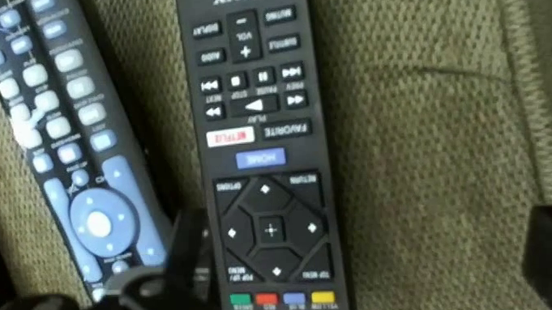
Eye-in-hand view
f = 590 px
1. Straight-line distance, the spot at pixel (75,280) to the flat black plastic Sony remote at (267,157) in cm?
12 cm
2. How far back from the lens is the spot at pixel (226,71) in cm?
18 cm
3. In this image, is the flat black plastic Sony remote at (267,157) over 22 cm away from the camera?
no
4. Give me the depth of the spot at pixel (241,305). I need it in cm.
18 cm
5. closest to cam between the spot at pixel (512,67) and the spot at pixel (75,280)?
the spot at pixel (512,67)
